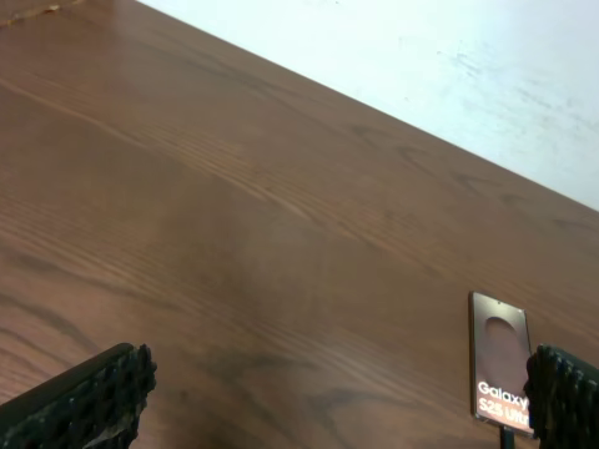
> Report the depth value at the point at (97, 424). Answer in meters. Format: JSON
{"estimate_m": 0.086}
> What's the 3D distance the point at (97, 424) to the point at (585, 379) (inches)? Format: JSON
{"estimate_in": 3.8}
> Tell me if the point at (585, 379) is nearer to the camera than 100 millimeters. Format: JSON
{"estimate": true}
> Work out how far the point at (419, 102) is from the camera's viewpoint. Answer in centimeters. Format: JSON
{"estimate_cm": 72.6}
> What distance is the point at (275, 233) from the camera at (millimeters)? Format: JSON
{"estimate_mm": 492}
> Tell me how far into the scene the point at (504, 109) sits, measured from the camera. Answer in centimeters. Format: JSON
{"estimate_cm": 68.4}
